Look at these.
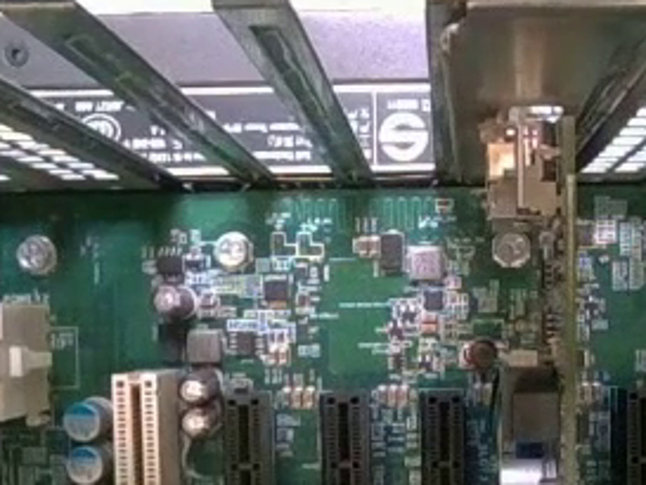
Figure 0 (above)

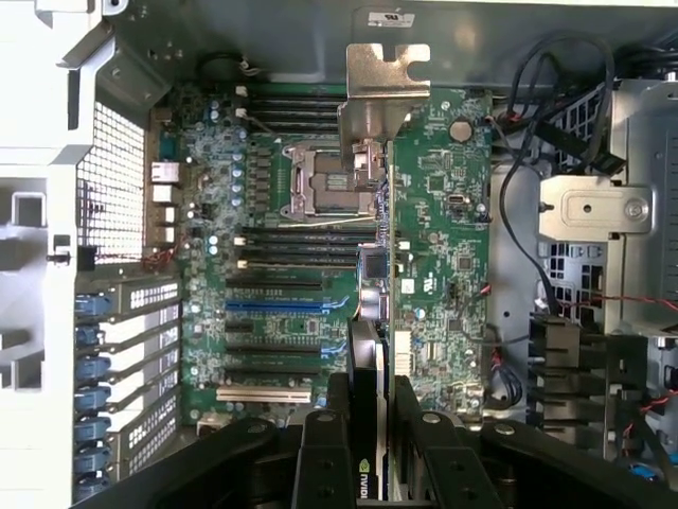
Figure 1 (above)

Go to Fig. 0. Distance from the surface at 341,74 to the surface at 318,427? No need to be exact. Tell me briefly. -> Approximately 10 cm.
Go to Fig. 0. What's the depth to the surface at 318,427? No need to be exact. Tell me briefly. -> 20 cm, roughly.
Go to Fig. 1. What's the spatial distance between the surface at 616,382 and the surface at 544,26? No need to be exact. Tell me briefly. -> 26 cm
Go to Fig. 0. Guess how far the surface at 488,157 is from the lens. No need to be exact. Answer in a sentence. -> The camera is 16 cm from the surface at 488,157.
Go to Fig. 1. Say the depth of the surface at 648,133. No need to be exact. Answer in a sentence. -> It's 31 cm away.
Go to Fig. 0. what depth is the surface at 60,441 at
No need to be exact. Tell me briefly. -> 20 cm.
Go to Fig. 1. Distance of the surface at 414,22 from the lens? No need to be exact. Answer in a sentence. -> The camera is 28 cm from the surface at 414,22.
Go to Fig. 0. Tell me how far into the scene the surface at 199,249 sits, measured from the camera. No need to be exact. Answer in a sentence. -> It's roughly 20 cm from the lens.
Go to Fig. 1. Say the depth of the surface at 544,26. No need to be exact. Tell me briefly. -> Somewhere near 28 cm.
